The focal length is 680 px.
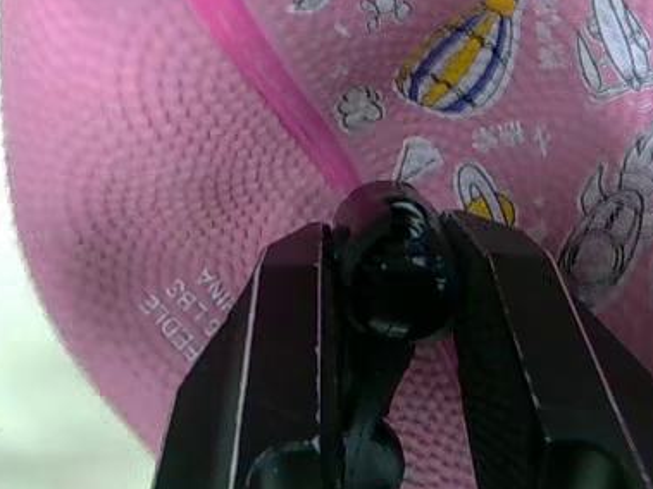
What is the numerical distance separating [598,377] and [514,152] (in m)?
0.05

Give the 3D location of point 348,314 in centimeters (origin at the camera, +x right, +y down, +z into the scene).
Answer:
(0.3, 0.9, 8.7)

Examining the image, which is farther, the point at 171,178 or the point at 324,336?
the point at 171,178

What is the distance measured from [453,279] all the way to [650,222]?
0.105 ft

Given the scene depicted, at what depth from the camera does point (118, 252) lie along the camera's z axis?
0.322 ft

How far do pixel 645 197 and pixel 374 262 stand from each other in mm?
42

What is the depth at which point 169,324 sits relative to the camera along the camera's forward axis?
0.333ft

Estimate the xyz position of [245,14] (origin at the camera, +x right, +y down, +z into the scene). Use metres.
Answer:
(-0.011, -0.030, 0.087)

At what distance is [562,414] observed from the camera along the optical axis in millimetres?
62

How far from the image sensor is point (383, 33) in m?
0.10

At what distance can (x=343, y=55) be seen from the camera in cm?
9.7

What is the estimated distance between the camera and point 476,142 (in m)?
0.10

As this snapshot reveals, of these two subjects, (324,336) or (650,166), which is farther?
(650,166)

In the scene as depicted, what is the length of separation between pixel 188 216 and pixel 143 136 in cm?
1.4

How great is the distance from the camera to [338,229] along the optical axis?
0.297ft

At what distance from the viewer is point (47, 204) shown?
0.10 m

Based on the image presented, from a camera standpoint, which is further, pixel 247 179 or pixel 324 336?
pixel 247 179

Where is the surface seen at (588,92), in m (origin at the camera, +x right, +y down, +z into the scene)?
(0.039, -0.023, 0.099)

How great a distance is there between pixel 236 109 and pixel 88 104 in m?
0.02

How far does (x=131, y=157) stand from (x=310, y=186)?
26 mm

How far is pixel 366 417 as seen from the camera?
0.303ft
